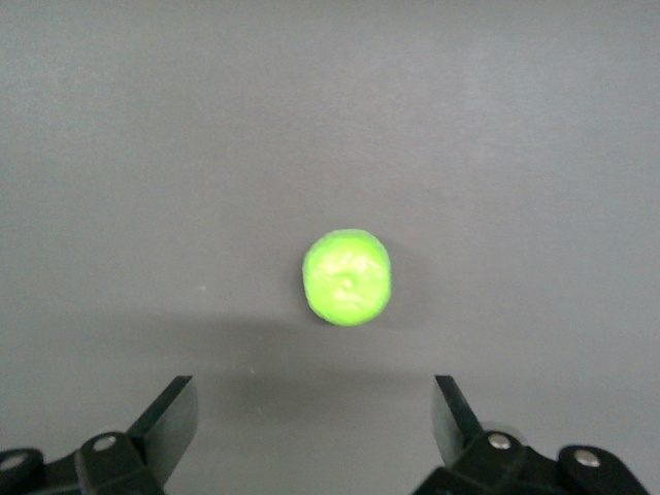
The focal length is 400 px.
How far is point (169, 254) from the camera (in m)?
0.345
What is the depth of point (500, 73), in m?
0.326
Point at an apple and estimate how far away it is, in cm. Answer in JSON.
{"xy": [348, 277], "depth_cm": 27.5}
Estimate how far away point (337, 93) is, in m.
0.331
